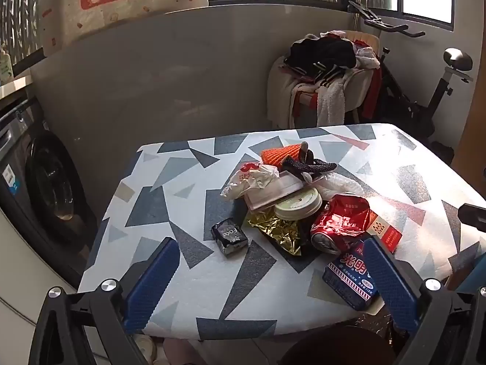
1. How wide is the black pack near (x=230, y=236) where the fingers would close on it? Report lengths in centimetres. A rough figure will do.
5 cm.
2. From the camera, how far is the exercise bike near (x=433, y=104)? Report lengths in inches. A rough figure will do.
43 in.
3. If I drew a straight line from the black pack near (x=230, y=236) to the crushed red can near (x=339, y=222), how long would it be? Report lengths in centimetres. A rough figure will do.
19 cm.
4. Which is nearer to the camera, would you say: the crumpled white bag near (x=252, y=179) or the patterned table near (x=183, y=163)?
The crumpled white bag.
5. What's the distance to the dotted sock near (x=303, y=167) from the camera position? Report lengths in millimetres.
411 mm.
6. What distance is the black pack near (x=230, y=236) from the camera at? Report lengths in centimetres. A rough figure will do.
38 cm.
